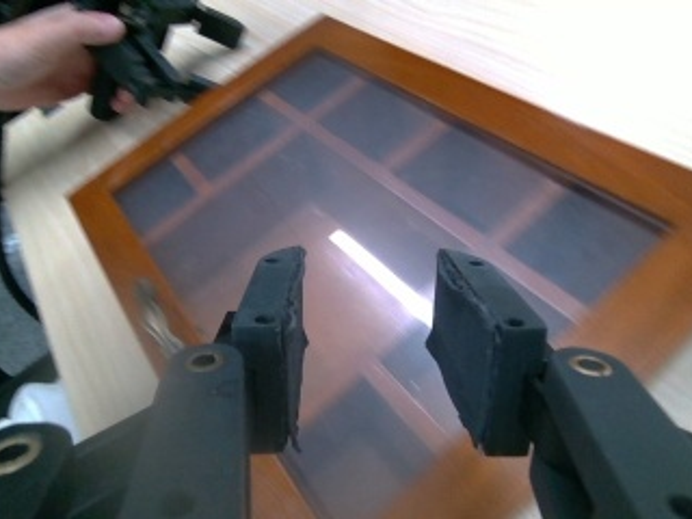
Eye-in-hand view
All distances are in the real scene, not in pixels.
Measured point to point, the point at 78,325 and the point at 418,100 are 24 centimetres apart.
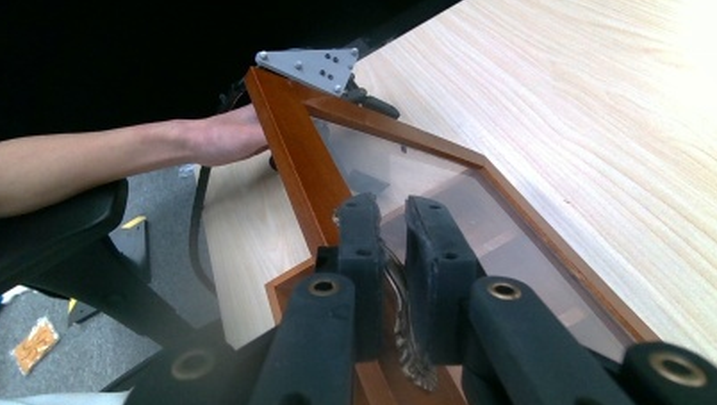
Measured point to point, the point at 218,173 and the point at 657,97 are 47 centimetres apart.
